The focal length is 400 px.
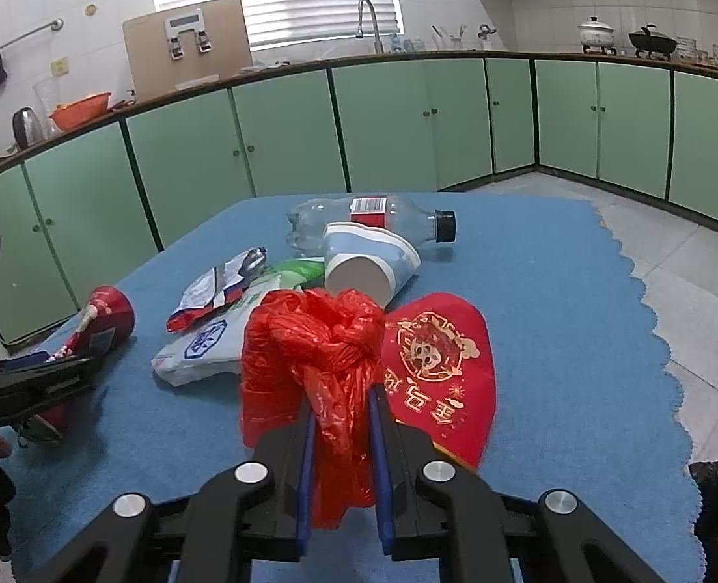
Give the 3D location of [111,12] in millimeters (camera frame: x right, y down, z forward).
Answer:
(-1201, -1387, 1326)

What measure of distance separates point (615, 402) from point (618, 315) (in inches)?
3.36

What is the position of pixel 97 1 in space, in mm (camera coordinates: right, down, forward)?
(-1269, -1446, 1259)

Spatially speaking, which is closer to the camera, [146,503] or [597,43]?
[146,503]

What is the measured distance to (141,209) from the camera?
4.541 feet

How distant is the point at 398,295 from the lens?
0.324 metres

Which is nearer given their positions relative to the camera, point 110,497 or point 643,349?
point 110,497

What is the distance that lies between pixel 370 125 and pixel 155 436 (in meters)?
1.719

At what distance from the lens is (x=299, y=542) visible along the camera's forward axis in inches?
2.46

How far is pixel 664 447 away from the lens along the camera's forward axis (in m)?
0.152

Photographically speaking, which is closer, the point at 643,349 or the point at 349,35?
the point at 643,349

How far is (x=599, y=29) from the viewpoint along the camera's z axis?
1.654 m

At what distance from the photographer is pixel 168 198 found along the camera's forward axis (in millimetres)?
1421

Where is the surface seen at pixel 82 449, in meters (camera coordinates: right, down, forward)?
(-0.183, 0.106, 0.205)

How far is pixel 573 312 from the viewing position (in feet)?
0.859

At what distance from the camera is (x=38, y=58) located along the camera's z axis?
122.0 centimetres

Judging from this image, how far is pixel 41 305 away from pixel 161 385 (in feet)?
5.163

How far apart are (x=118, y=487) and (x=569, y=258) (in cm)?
38.8

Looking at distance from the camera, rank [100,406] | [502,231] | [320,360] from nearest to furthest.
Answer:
1. [320,360]
2. [100,406]
3. [502,231]

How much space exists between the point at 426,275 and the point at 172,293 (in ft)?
0.842

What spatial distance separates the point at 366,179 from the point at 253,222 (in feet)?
4.429

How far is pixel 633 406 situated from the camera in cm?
18.0

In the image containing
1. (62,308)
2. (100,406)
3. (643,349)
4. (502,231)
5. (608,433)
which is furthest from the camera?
(62,308)
